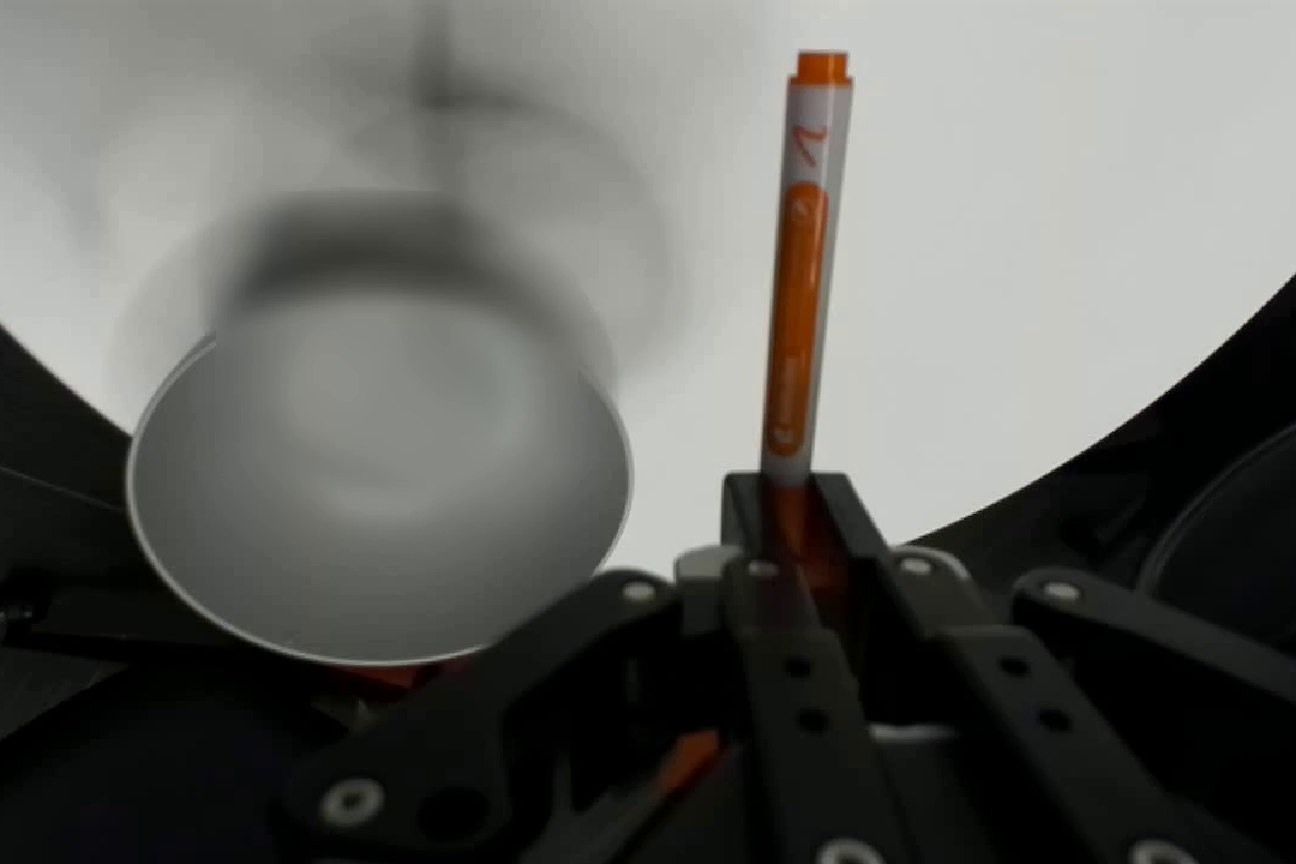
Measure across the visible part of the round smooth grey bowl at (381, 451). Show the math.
Actual size ≈ 17.1 cm
Edges: (127, 477), (629, 477)
Apparent size = 629 - 127 = 502 px
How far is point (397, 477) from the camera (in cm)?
38.0
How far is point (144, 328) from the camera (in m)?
0.327
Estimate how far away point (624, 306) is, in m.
0.365
